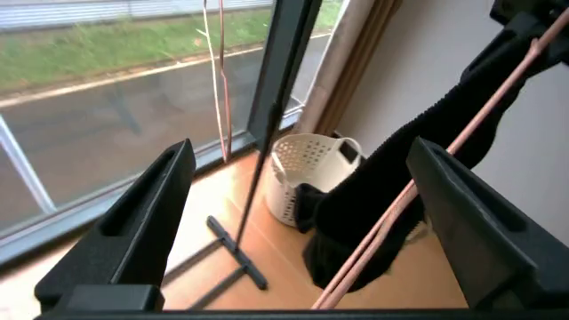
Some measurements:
Query: How far off is the spot at pixel (144, 98) from whoever took this picture?
Result: 1.05 meters.
Query: How do the spot at pixel (414, 56) and the spot at pixel (44, 236) compare, which is closer to the camera?
Result: The spot at pixel (44, 236).
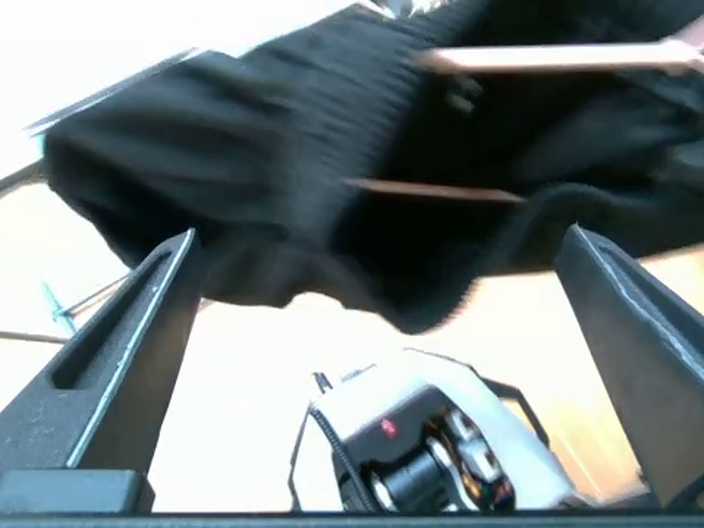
Query: How far off is the spot at pixel (613, 459) from whoever took this picture?
Result: 1.30 meters.
Query: How do the spot at pixel (160, 475) and the spot at pixel (528, 355) compare, which is closer to the camera?
Result: The spot at pixel (160, 475).
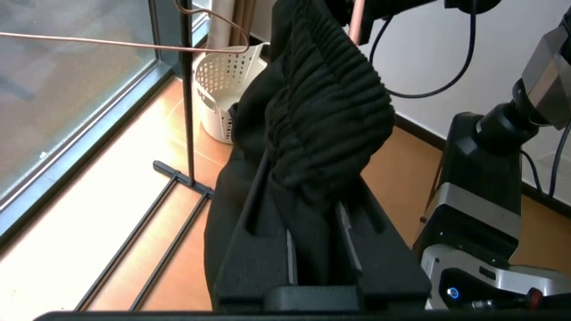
Query: How far off is the spot at pixel (456, 258) from whoever took this picture?
Result: 0.48 meters.
Query: How do the spot at pixel (527, 275) and the spot at pixel (153, 217) compare, which is closer to the camera?
Result: The spot at pixel (527, 275).
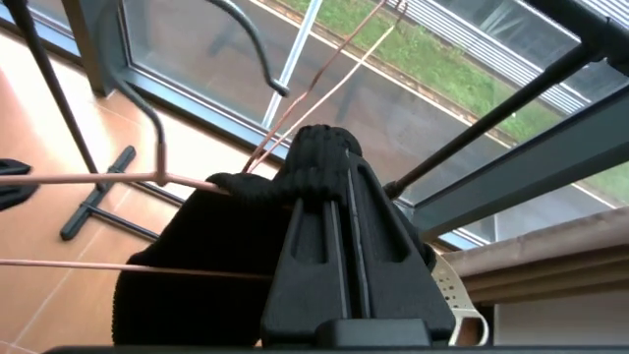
Query: How far off is the spot at pixel (69, 245) from whoever took this picture?
Result: 0.55 meters.
Query: How do the spot at pixel (99, 302) and the spot at pixel (80, 99) compare, which is closer to the camera?
Result: The spot at pixel (99, 302).
